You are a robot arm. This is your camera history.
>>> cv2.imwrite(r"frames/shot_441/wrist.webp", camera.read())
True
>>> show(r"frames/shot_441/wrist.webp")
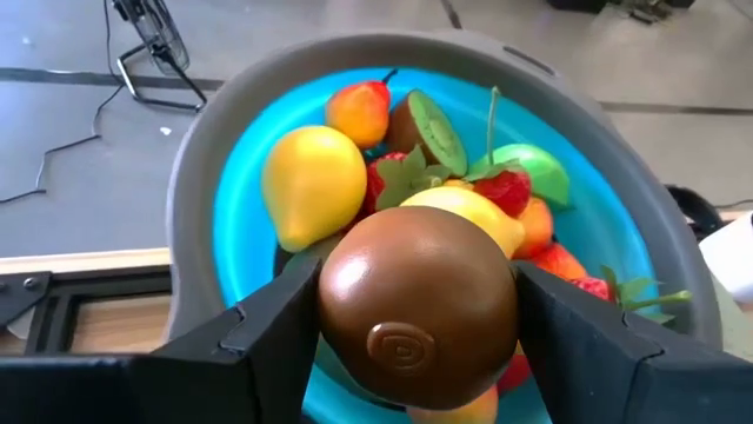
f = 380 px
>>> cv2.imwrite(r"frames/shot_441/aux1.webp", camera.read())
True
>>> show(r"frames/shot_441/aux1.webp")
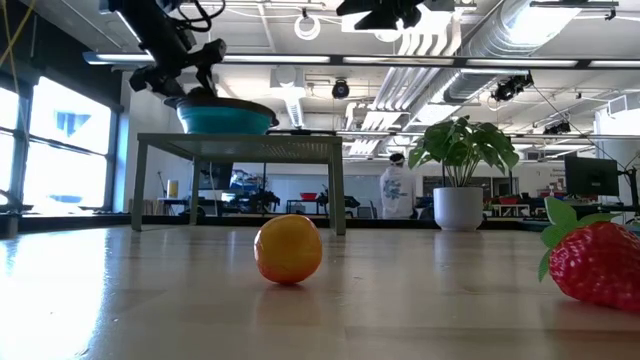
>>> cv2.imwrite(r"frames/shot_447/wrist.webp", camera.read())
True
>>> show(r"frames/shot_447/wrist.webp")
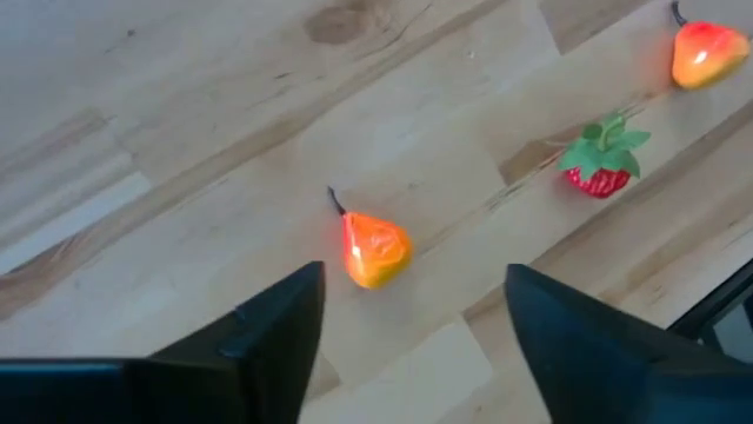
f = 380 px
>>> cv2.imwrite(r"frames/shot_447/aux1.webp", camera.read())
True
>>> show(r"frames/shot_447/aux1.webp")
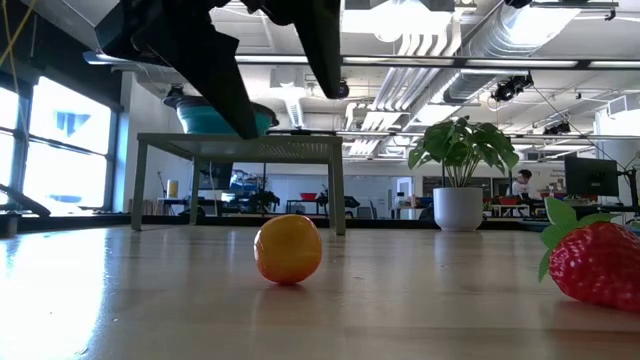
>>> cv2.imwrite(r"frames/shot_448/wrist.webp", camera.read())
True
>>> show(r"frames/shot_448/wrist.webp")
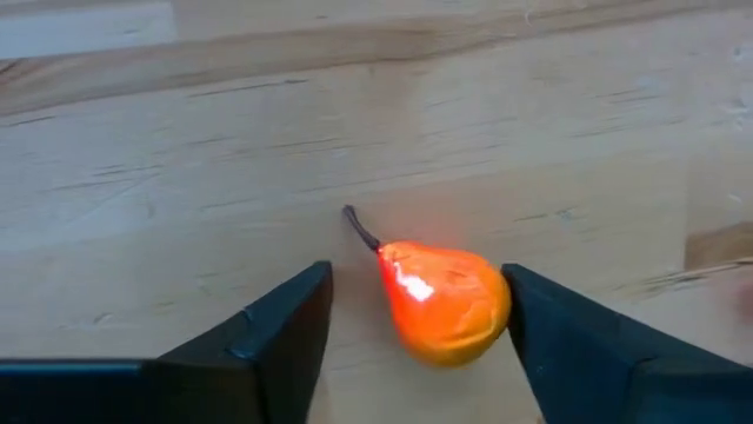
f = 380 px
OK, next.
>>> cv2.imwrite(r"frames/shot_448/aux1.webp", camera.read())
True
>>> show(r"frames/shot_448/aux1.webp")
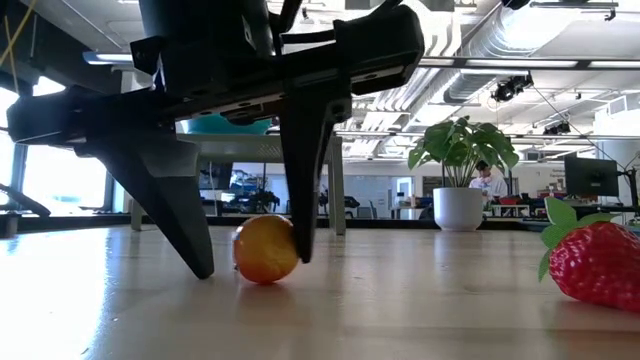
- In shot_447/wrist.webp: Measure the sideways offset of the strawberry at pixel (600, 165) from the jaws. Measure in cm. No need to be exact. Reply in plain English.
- 10 centimetres right or so.
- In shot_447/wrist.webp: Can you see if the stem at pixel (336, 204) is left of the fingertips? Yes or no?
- Yes.
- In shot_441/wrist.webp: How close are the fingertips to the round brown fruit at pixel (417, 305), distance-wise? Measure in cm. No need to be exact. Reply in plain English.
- I estimate 3 centimetres.
